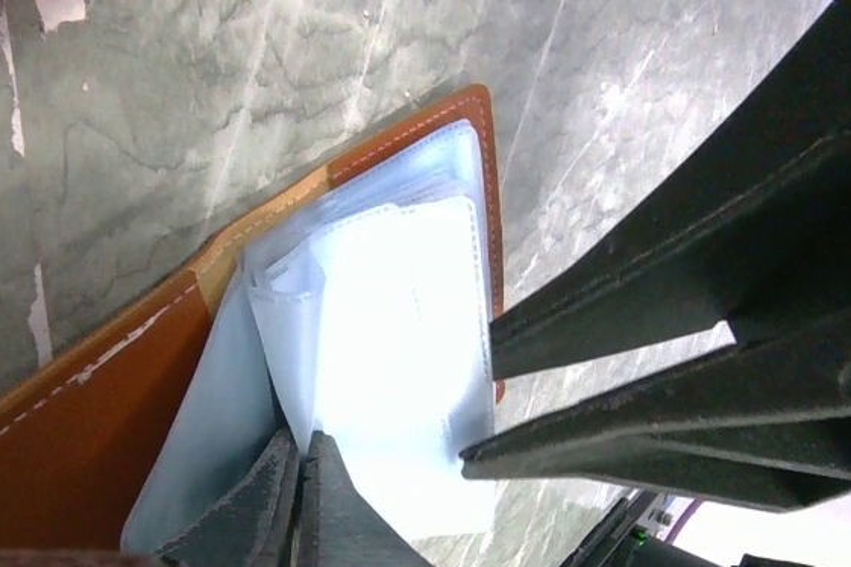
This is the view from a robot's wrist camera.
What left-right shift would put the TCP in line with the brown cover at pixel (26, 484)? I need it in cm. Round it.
left: 4 cm
